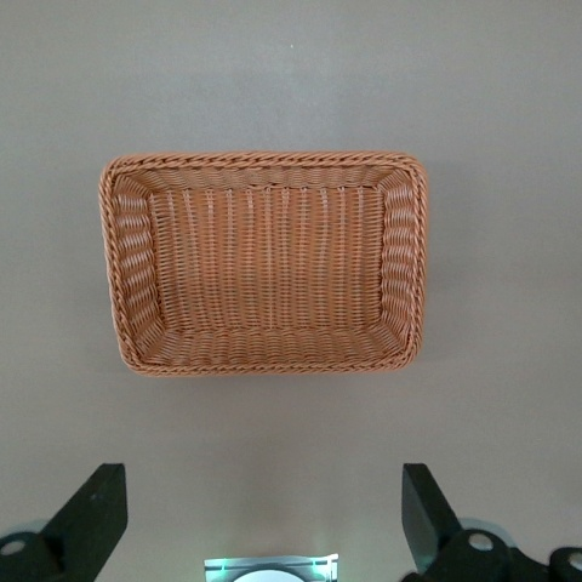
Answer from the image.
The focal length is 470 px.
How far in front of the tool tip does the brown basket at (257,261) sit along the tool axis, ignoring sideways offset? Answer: The approach depth from the fingertips to the brown basket at (257,261) is about 16.1 in.
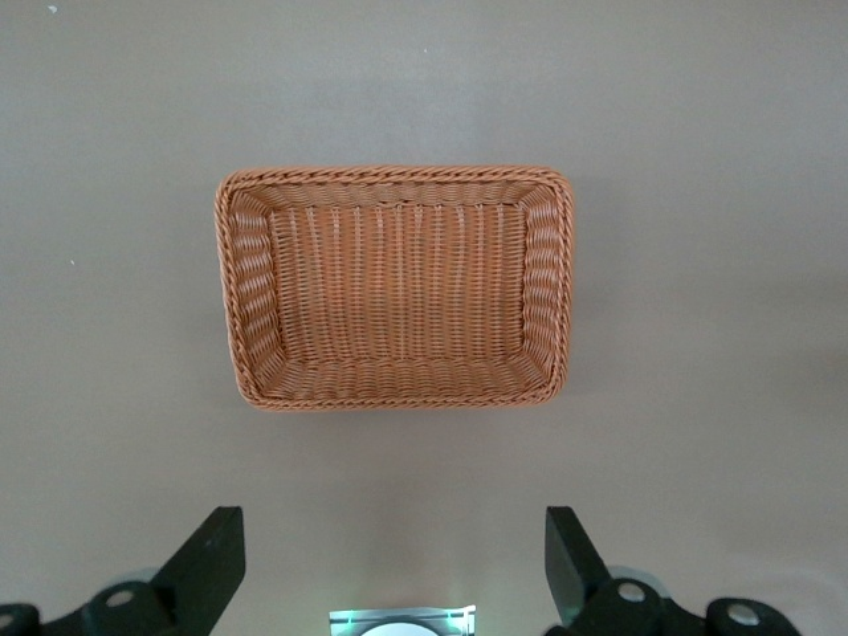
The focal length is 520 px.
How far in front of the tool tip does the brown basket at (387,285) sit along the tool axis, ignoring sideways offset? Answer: The approach depth from the fingertips to the brown basket at (387,285) is about 16.1 in.
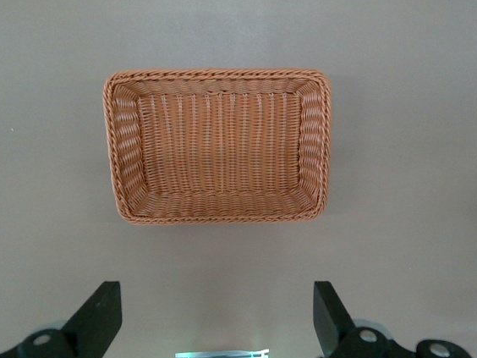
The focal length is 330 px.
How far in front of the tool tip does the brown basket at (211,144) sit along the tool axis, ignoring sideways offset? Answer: The approach depth from the fingertips to the brown basket at (211,144) is about 16.1 in.
